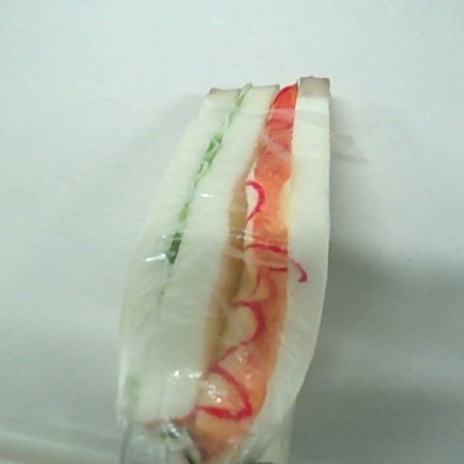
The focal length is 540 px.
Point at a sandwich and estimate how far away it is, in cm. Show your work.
Pixel: (230, 288)
Opposite edges: (123, 301), (314, 342)
Span in pixels = √((314 − 123)² + (342 − 301)²) = 195 px
Real span ≈ 5.0 cm
Distance from the camera = focal length × real span ÷ span in pixels = 540 × 5.0 ÷ 195 = 13.8 cm
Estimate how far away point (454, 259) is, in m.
0.223
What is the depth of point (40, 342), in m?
0.241
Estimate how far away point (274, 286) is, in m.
0.131
